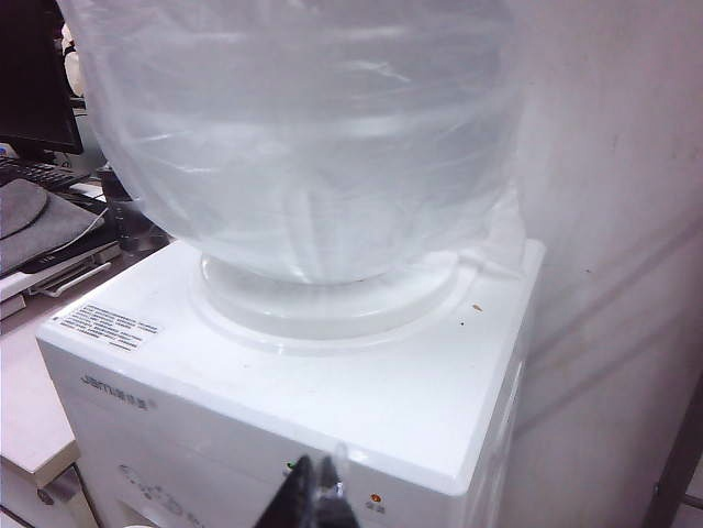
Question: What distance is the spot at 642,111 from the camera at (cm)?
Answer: Looks like 38.6 centimeters.

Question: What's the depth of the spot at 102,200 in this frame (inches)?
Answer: It's 36.9 inches away.

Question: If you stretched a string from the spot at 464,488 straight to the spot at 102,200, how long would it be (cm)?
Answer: Straight line: 90.8 centimeters.

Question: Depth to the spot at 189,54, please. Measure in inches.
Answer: The depth is 8.2 inches.

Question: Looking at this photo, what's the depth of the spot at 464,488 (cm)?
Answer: Somewhere near 22.7 centimeters.

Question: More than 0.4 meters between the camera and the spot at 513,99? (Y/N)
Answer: N

